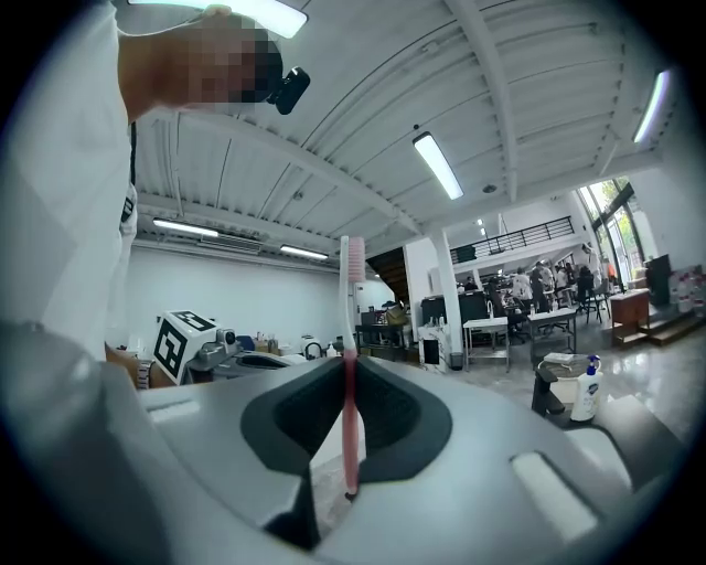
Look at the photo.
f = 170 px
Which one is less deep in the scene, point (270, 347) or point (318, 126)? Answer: point (318, 126)
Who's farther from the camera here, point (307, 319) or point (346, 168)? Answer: point (307, 319)
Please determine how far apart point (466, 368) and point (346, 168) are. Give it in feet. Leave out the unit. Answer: 11.5
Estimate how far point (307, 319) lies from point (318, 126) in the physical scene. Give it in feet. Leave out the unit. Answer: 14.9
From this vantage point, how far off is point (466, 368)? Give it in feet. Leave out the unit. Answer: 7.4
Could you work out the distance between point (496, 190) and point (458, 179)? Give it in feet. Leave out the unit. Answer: 3.1
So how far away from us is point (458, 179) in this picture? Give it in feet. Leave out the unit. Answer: 6.7
